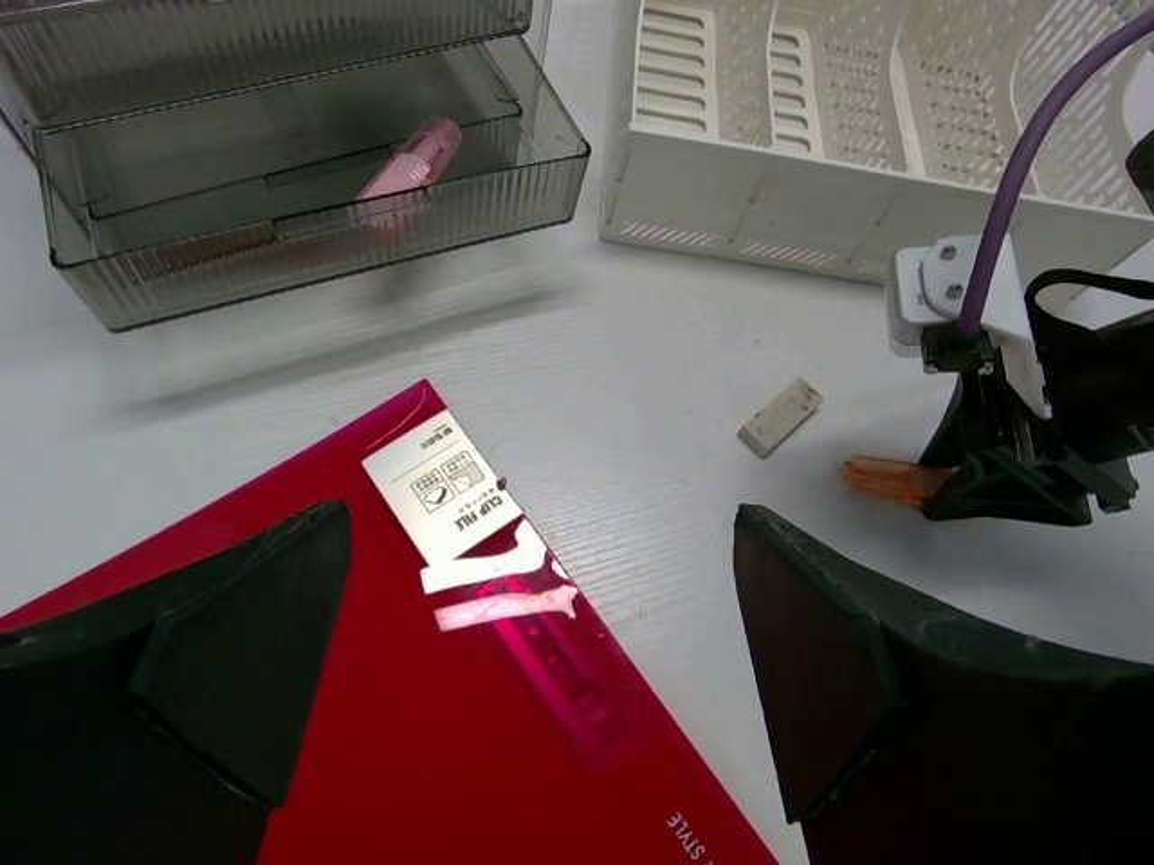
(1) Distance between the small white rectangular block at (799, 400) and the white label at (439, 485) please
(in millimeters)
Solution: 214 mm
(2) Figure out whether the white label at (439, 485) or the small white rectangular block is nearer the camera.
Solution: the white label
(3) Quick check: width of the white label at (439, 485)? (in millimeters)
Solution: 53 mm
